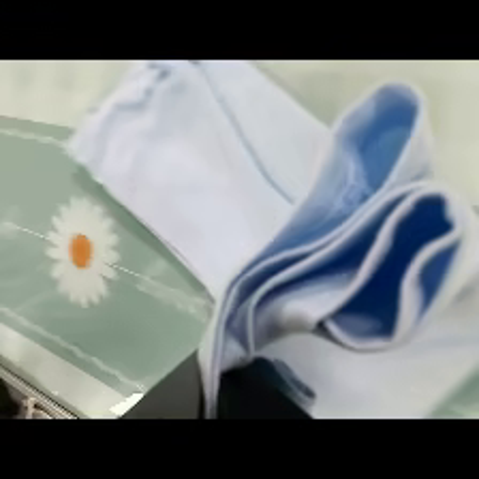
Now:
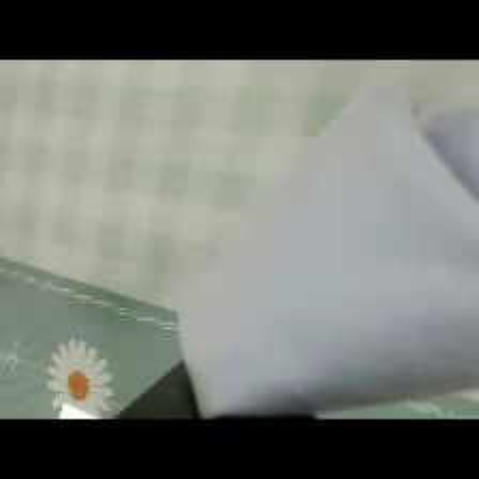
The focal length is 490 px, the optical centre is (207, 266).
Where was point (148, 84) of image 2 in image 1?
out of view
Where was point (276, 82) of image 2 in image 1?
out of view
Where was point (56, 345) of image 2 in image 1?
[60, 206]
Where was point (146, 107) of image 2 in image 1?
out of view
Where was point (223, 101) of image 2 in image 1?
out of view
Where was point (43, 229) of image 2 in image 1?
[55, 73]
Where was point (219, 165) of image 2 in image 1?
out of view
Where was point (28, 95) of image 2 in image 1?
out of view
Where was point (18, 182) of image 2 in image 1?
out of view
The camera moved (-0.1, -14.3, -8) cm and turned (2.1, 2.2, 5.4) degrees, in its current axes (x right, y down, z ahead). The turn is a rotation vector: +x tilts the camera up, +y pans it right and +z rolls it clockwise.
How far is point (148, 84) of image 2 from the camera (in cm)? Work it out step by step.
Match in image 1: out of view, so can't triangulate
Estimated depth ≈ 55.6 cm
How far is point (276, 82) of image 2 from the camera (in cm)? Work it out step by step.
Match in image 1: out of view, so can't triangulate
Estimated depth ≈ 47.3 cm
